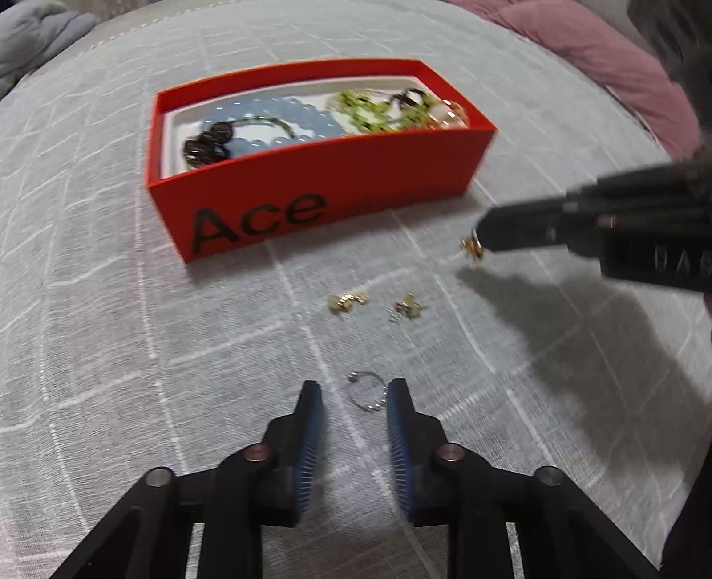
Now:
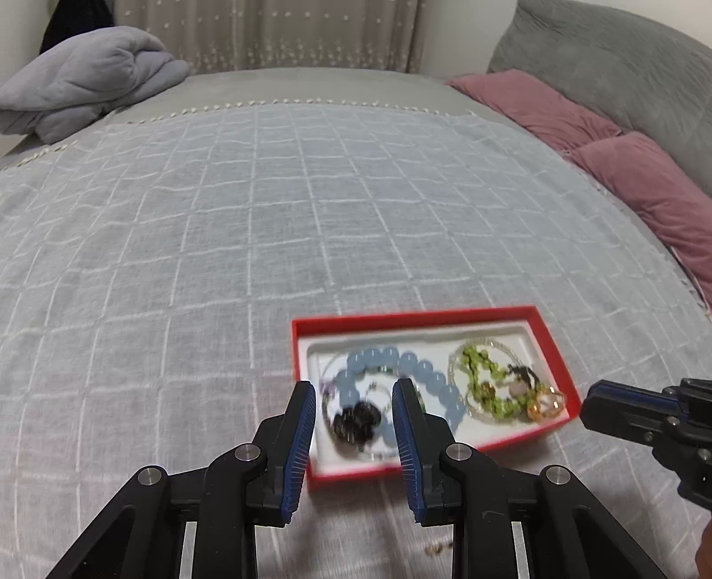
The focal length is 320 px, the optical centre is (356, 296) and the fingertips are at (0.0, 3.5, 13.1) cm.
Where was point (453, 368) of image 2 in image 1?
[331, 108]
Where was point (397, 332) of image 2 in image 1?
[267, 90]
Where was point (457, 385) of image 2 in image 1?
[337, 121]
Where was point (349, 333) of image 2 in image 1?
[218, 96]
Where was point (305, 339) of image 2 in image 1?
[170, 111]
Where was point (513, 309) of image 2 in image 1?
[395, 62]
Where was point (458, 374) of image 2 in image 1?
[337, 114]
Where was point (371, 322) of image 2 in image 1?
[238, 83]
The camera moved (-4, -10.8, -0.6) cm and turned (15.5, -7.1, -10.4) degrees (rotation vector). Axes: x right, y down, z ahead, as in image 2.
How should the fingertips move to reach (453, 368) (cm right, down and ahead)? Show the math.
Same point in image 1: (331, 108)
Lens distortion: too large to triangulate
Estimated depth ≈ 19.5 cm
Right of the camera ≈ 6.2 cm
Down from the camera ≈ 4.6 cm
Offset = (right, down, depth) - fingertips = (6.2, 4.6, 19.5) - (0.0, 3.5, 13.1) = (6.2, 1.1, 6.4) cm
Between the fingers? no
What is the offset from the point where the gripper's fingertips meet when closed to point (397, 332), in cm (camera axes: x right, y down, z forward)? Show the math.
Same point in image 1: (267, 90)
Lens distortion: too large to triangulate
Estimated depth ≈ 20.3 cm
Right of the camera = (x - centre x) · depth / focal length = (397 - 356) · 20.3 / 320 = 2.6 cm
Down from the camera = (y - centre y) · depth / focal length = (332 - 296) · 20.3 / 320 = 2.3 cm
Offset = (right, down, depth) - fingertips = (2.6, 2.3, 20.3) - (0.0, 3.5, 13.1) = (2.6, -1.2, 7.2) cm
Between the fingers? no
